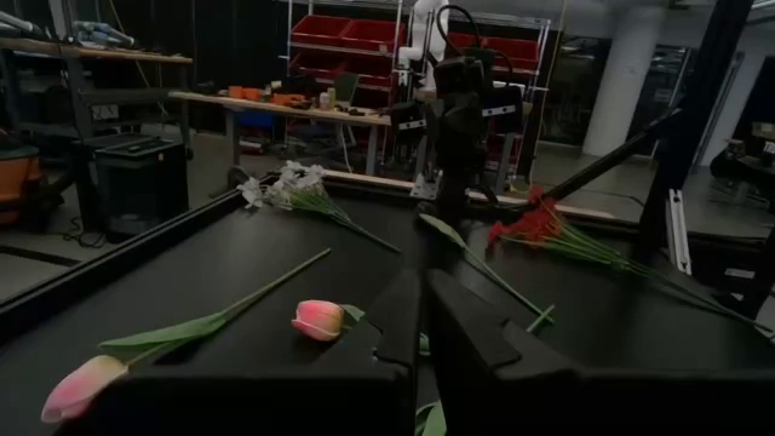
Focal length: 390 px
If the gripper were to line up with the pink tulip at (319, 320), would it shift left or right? Going by the photo, left.
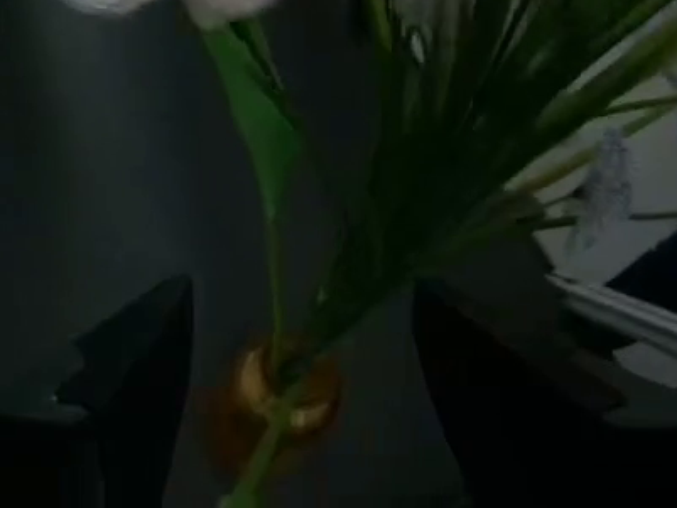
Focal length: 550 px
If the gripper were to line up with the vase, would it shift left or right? Going by the photo, left.
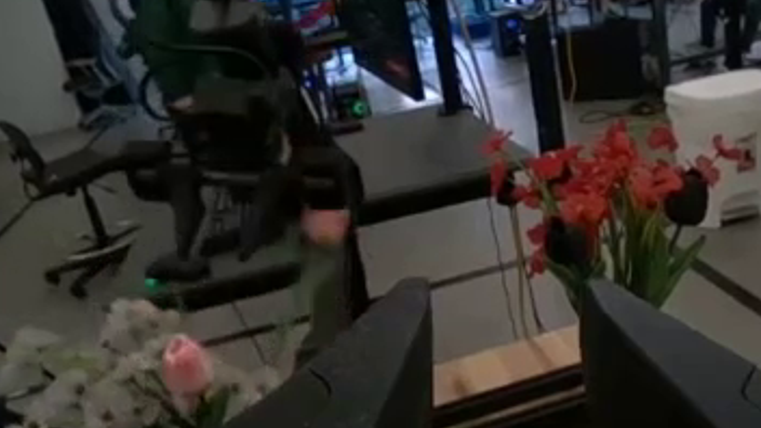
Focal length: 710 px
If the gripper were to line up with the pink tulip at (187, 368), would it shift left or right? Going by the photo, left.
